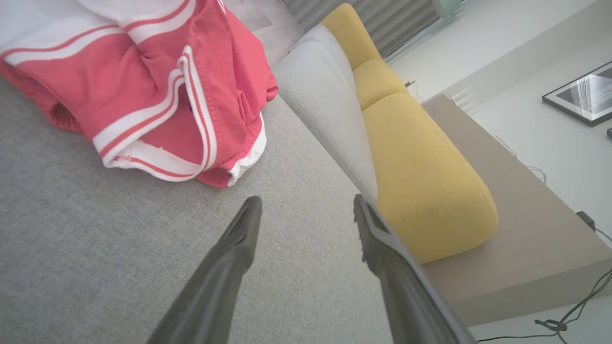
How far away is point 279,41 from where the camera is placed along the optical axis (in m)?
1.964

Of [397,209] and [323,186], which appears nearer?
[323,186]

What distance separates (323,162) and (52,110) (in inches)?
14.38

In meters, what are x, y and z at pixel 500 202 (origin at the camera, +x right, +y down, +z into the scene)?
(0.775, 0.146, 0.895)

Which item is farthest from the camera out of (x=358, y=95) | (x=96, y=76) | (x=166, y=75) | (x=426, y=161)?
(x=358, y=95)

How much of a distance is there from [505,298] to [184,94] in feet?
3.281

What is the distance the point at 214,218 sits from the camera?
0.202m

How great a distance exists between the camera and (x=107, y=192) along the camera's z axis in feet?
0.495

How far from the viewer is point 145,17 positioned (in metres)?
0.178

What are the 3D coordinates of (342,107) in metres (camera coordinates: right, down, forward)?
(0.151, -0.230, 0.923)

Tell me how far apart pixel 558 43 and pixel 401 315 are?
2346 millimetres

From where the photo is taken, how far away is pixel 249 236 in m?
0.081

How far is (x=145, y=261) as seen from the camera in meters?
0.152

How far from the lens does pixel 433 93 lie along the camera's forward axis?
1770 millimetres

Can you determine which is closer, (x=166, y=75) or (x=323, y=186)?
(x=166, y=75)

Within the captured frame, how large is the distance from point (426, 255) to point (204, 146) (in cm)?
92.4

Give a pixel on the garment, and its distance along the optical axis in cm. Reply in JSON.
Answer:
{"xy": [157, 81], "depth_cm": 17.9}

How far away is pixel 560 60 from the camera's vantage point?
1489 mm
